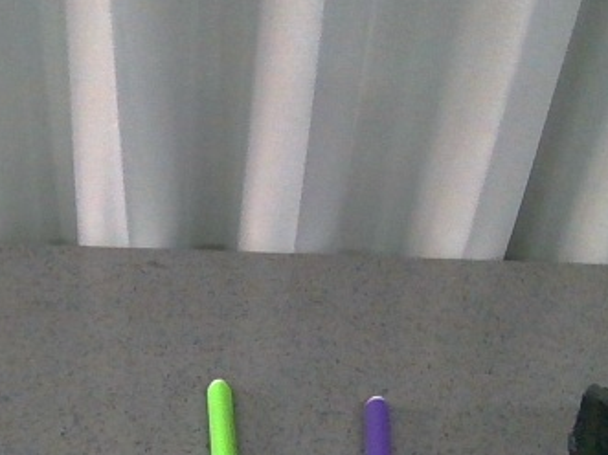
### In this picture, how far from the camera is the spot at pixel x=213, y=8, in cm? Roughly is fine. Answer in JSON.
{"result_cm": 58}

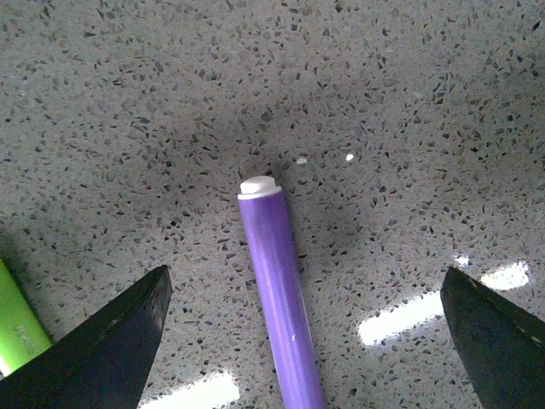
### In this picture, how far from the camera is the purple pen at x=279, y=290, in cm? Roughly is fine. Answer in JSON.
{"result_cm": 12}

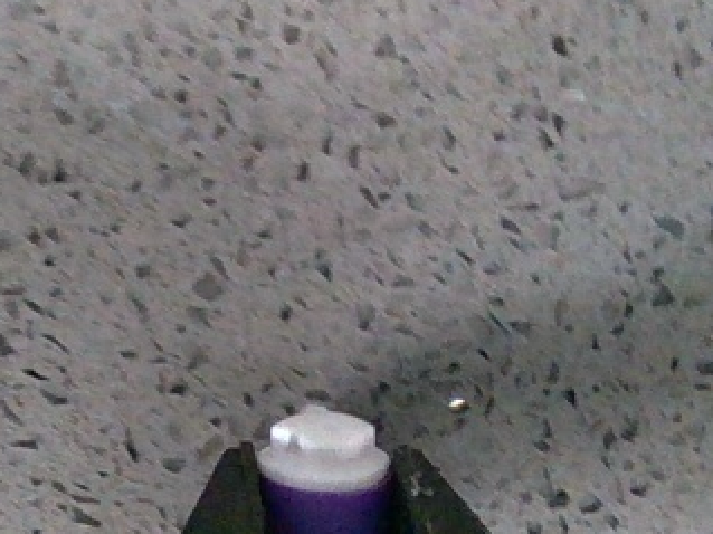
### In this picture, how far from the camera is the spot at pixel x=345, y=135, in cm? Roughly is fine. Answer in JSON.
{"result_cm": 11}

